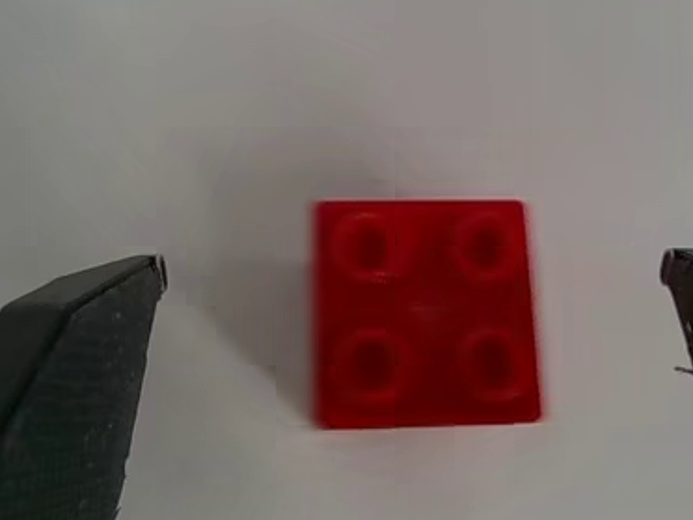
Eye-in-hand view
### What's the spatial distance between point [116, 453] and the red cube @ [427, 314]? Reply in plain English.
The red cube @ [427, 314] lies at a distance from point [116, 453] of about 44mm.

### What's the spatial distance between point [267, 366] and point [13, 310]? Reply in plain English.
Point [13, 310] lies at a distance from point [267, 366] of about 52mm.

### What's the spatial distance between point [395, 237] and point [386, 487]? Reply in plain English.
Point [386, 487] lies at a distance from point [395, 237] of about 39mm.

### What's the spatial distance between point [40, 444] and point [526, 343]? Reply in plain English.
Point [526, 343] lies at a distance from point [40, 444] of about 63mm.

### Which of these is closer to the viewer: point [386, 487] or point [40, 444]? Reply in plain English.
Point [386, 487] and point [40, 444] differ in depth, and the closer of them is point [40, 444].

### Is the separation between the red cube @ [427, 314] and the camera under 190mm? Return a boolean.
True

